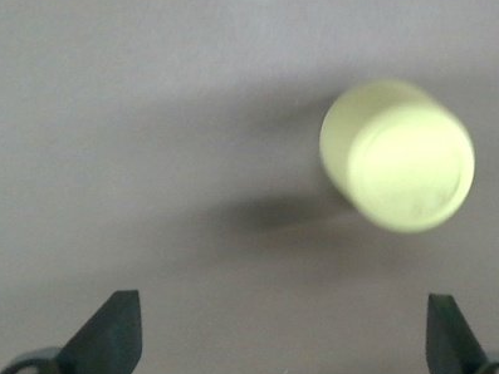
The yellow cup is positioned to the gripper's right.
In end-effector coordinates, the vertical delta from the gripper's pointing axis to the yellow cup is 4cm up.
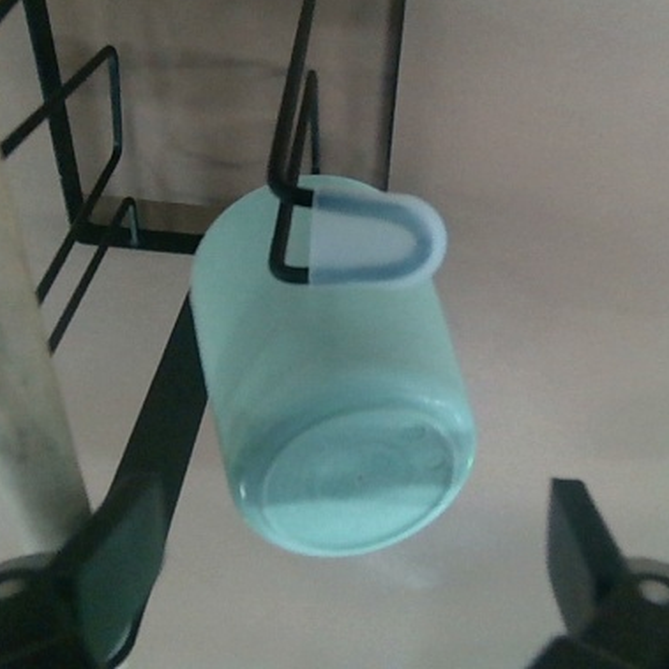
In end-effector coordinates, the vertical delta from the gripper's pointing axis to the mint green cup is 3cm up.
